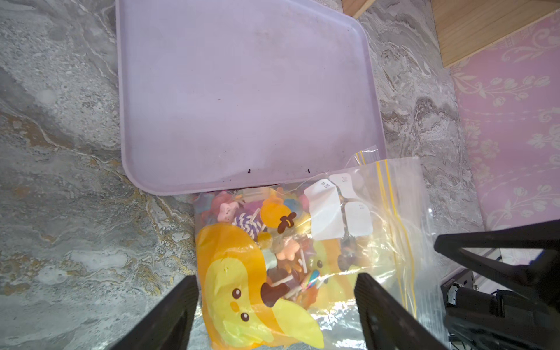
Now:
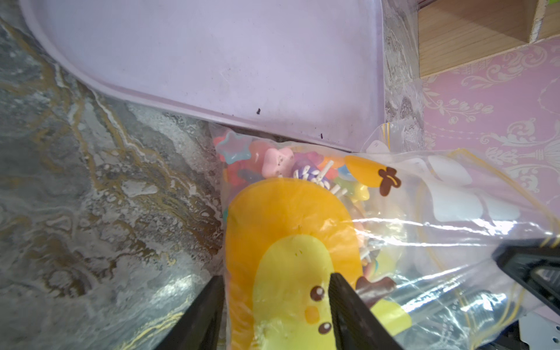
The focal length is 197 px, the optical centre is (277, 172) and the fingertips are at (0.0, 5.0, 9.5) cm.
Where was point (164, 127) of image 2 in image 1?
[189, 199]
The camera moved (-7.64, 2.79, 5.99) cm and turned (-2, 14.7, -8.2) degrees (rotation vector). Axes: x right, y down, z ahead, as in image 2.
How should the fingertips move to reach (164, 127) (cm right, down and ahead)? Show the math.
In image 1: (189, 199)
Lens distortion: small, but non-square pixels can throw off triangulation
Depth by eye ≈ 11.5 cm
Right of the camera ≈ -6.7 cm
Down from the camera ≈ -2.4 cm
Offset = (right, down, depth) − fingertips = (-6.7, -2.4, 11.5) − (0.0, 5.0, 9.5) = (-6.7, -7.4, 2.0) cm
Between the fingers? no
